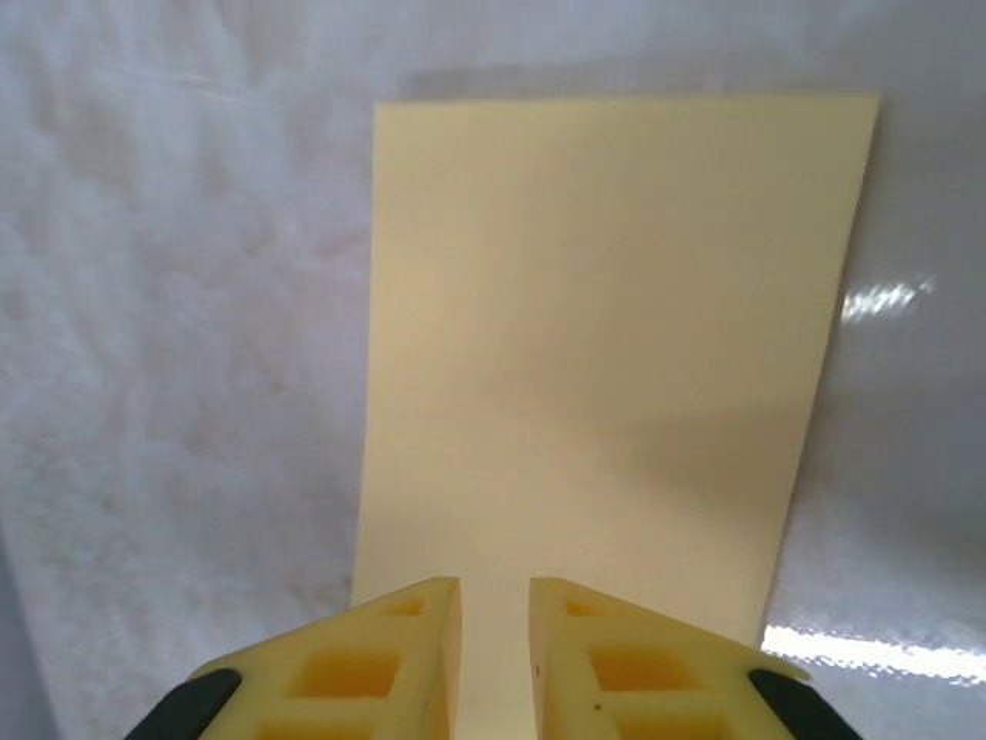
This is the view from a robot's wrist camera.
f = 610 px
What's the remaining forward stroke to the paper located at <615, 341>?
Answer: Approximately 0.042 m.
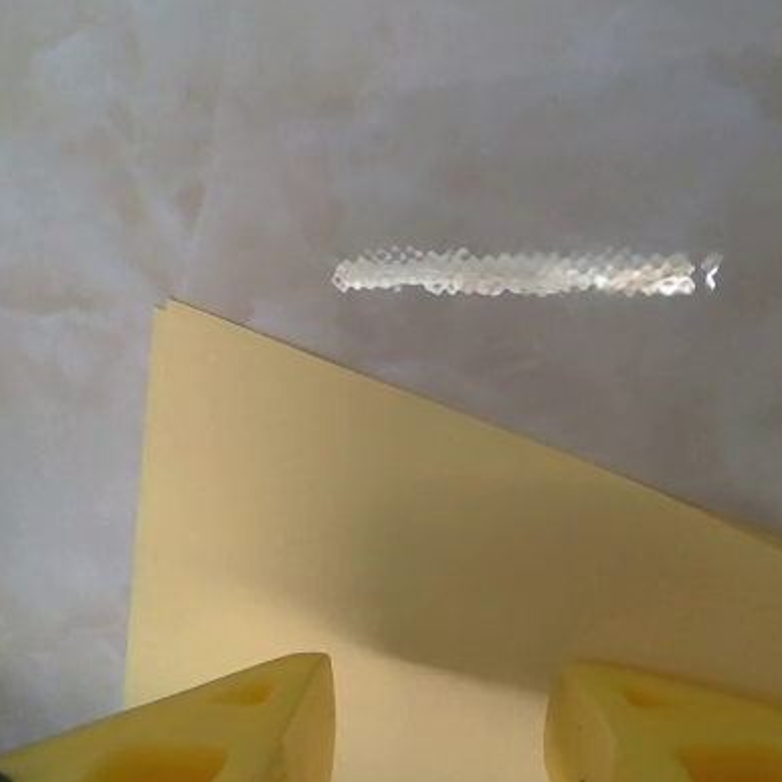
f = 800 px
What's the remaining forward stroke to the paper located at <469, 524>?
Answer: Approximately 0.006 m.
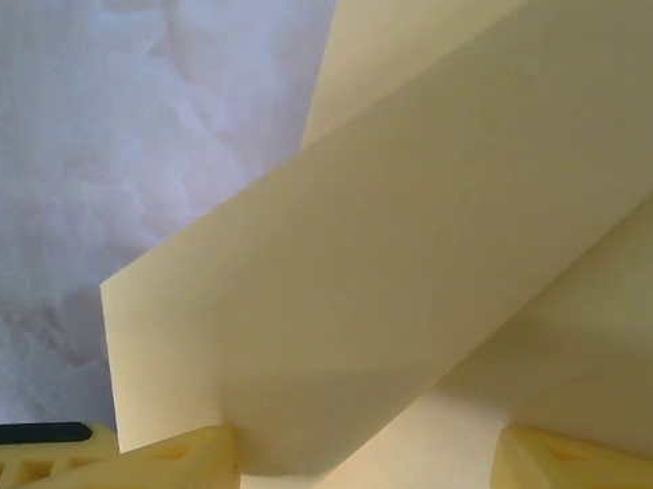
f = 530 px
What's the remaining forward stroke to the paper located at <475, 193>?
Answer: Approximately 0.006 m.
